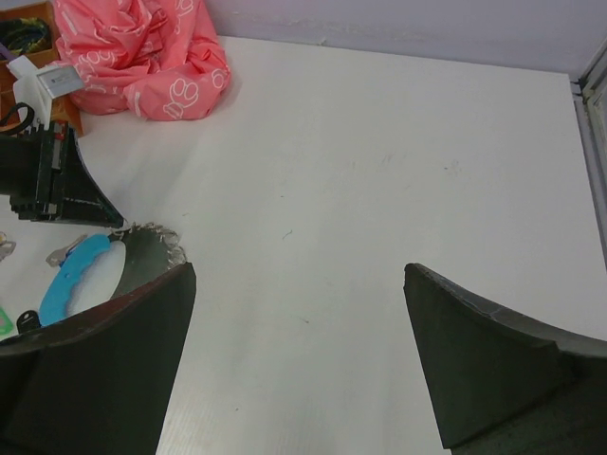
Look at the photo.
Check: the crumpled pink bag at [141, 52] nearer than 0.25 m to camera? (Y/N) N
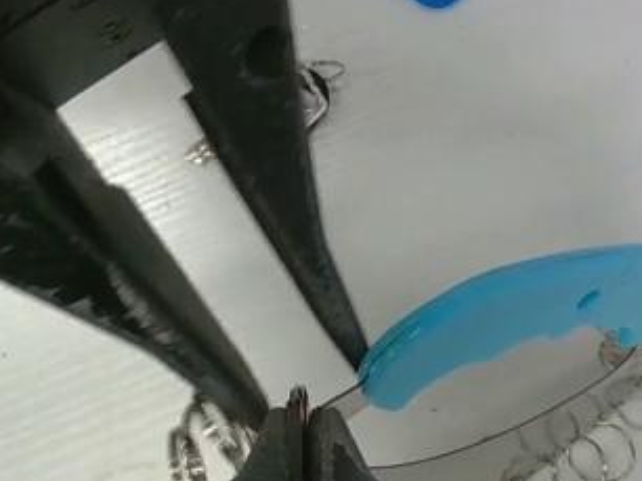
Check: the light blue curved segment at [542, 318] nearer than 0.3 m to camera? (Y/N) Y
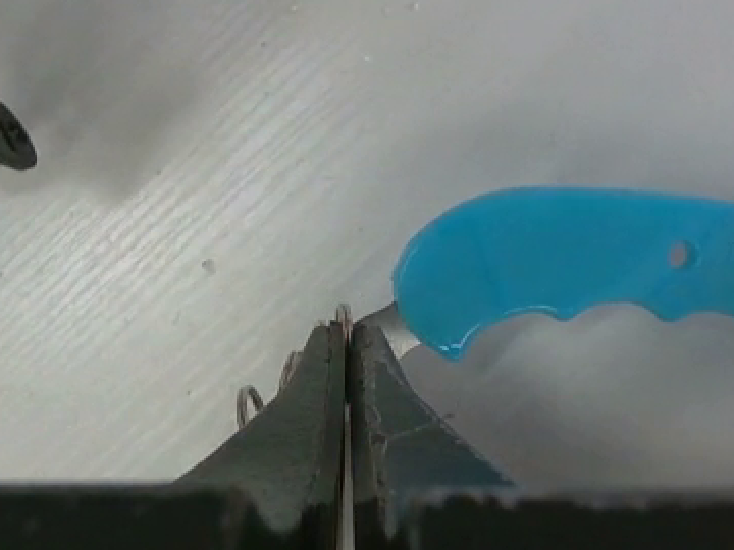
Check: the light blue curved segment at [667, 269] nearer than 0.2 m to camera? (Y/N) Y
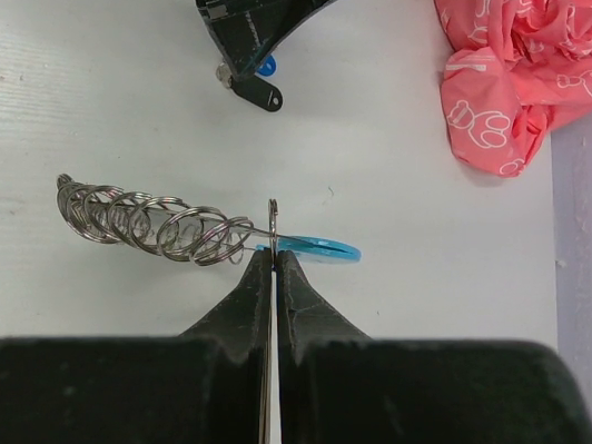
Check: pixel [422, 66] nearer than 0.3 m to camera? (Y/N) N
